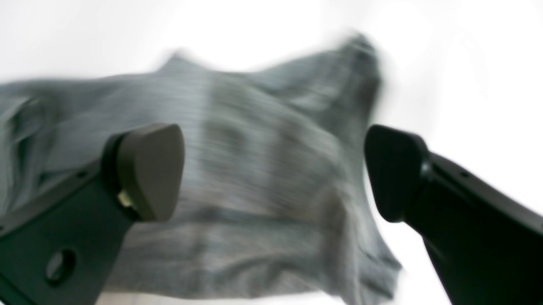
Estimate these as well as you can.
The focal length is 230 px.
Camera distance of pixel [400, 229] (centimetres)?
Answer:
20.3 centimetres
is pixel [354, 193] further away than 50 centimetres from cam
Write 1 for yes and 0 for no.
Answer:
0
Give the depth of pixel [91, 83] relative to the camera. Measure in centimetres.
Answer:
22.7 centimetres
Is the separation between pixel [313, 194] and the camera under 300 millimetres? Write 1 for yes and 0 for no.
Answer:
1
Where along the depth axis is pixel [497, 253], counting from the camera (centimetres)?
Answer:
4.8 centimetres
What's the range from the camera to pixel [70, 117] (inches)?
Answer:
8.9 inches
